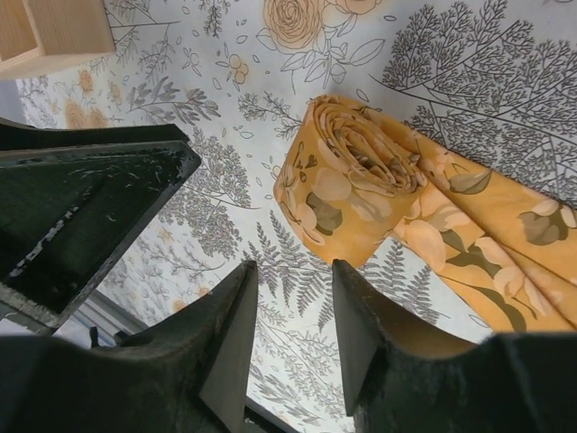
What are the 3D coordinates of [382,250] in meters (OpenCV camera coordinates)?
(0.055, 0.020, 0.227)

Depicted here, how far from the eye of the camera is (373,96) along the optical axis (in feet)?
0.646

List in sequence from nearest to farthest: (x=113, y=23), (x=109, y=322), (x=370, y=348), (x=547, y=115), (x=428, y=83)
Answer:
(x=370, y=348) < (x=547, y=115) < (x=428, y=83) < (x=113, y=23) < (x=109, y=322)

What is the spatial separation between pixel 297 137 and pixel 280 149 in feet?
0.195

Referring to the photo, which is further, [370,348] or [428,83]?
[428,83]

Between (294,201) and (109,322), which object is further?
(109,322)

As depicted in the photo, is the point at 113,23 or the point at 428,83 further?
the point at 113,23

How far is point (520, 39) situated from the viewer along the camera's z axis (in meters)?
0.152

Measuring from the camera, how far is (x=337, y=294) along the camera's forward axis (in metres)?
0.134

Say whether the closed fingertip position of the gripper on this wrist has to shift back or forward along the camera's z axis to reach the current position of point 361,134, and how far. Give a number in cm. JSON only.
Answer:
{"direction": "forward", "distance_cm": 3.0}

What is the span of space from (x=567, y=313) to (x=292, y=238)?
159 millimetres

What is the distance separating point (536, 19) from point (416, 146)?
2.65 inches

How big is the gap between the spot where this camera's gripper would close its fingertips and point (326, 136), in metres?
0.061

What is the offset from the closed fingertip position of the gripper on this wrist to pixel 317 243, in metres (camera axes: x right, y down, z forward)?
(0.011, -0.008, 0.033)

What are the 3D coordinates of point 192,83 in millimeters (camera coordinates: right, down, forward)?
(-66, -92, 272)

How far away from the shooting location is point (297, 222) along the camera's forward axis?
188 mm

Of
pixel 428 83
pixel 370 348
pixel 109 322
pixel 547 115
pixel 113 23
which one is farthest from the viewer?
pixel 109 322

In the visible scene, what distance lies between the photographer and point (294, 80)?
22.2 centimetres

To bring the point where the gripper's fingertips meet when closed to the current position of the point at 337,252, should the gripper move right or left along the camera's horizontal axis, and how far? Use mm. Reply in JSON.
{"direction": "right", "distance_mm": 20}

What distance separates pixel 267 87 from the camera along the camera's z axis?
0.770 ft

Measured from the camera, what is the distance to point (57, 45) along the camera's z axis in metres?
0.275

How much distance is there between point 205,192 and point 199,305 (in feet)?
0.703

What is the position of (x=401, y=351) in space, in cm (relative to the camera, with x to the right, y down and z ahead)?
(1.8, 2.2, 6.2)

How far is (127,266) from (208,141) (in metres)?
0.222

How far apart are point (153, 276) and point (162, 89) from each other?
0.199 metres

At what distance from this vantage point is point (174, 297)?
39.6cm

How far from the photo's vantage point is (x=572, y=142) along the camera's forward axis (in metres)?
0.154
